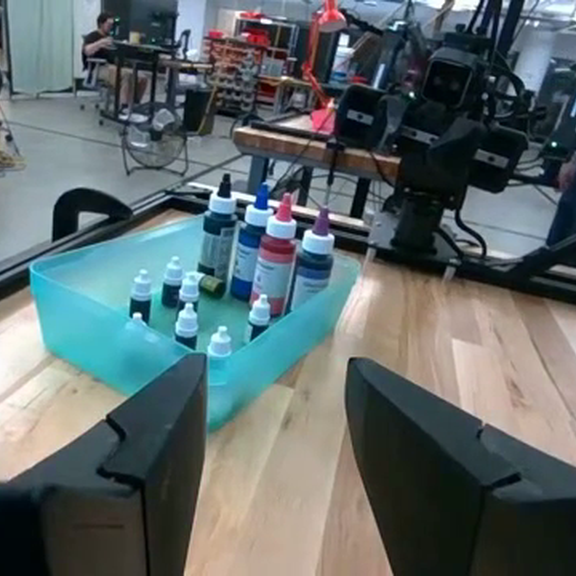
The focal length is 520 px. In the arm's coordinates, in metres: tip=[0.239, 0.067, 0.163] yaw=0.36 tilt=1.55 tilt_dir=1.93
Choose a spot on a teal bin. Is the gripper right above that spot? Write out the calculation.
Teal bin: pixel (124, 351)
Spot straight below the gripper: below the picture
Gap right in the picture ≈ -0.077 m
Gap up in the picture ≈ 0.225 m
Picture right, in the arm's axes = (cos(yaw), sin(yaw)) = (cos(0.36), sin(0.36)) = (0.936, 0.352)
Picture up, in the arm's axes = (-sin(yaw), cos(yaw)) = (-0.352, 0.936)
Move = gap right × picture right + gap up × picture up = -0.077 × (0.936, 0.352) + 0.225 × (-0.352, 0.936) = (-0.151, 0.183) m
Target = tip + move = (0.239, 0.067) + (-0.151, 0.183) = (0.088, 0.250) m
Distance to move = √((-0.151)² + 0.183²) = 0.237 m
Lined up (within 0.02 m)? 0.237 ≥ 0.02, so no
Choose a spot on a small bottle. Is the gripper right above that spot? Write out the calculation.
Small bottle: pixel (258, 213)
Spot straight below the gripper: below the picture
Gap right in the picture ≈ 0.015 m
Gap up in the picture ≈ 0.428 m
Picture right, in the arm's axes = (cos(yaw), sin(yaw)) = (cos(0.36), sin(0.36)) = (0.936, 0.352)
Picture up, in the arm's axes = (-sin(yaw), cos(yaw)) = (-0.352, 0.936)
Move = gap right × picture right + gap up × picture up = 0.015 × (0.936, 0.352) + 0.428 × (-0.352, 0.936) = (-0.137, 0.406) m
Target = tip + move = (0.239, 0.067) + (-0.137, 0.406) = (0.102, 0.473) m
Distance to move = √((-0.137)² + 0.406²) = 0.428 m
Lined up (within 0.02 m)? 0.428 ≥ 0.02, so no
